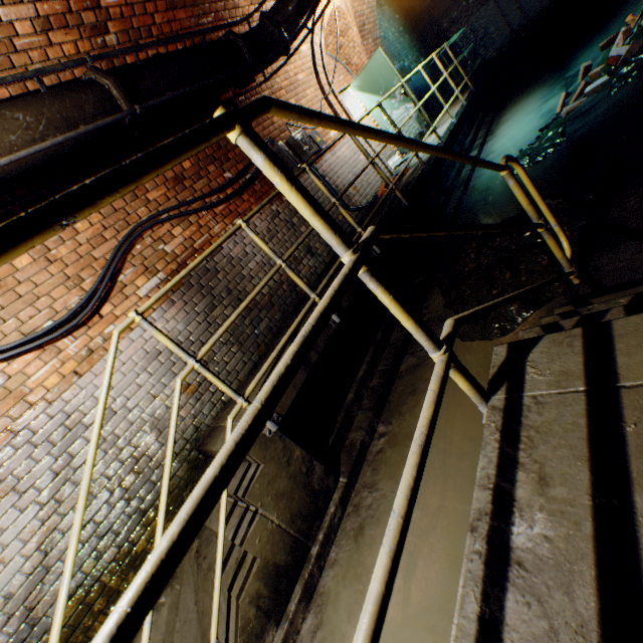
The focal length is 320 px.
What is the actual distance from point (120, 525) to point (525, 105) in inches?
406

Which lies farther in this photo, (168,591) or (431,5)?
(431,5)

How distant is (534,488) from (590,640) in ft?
0.99

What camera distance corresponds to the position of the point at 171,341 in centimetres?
225

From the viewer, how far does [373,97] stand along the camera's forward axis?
7711mm

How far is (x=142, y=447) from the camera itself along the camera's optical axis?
10.4 ft

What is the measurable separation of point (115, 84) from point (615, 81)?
19.1ft

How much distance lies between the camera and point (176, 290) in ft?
12.4

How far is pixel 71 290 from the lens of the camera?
314cm

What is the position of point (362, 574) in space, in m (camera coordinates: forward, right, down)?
(2.16, 0.27, 1.70)

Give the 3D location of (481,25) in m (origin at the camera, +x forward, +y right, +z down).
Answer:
(10.87, 5.42, -10.00)

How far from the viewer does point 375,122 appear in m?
8.14

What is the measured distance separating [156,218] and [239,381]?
86.2 inches

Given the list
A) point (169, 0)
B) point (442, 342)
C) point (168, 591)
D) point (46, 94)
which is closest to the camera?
point (442, 342)

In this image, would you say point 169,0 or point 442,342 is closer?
point 442,342

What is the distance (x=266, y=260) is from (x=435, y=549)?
387 cm

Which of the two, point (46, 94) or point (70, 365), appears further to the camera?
point (70, 365)

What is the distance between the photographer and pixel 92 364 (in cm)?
312

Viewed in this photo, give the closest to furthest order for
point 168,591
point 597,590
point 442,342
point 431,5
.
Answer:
1. point 597,590
2. point 442,342
3. point 168,591
4. point 431,5

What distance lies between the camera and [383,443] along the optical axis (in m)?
2.90

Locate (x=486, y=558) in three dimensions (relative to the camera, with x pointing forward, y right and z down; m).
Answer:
(0.83, 0.43, 0.61)

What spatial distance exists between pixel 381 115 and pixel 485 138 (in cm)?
256

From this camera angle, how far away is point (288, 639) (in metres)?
2.13
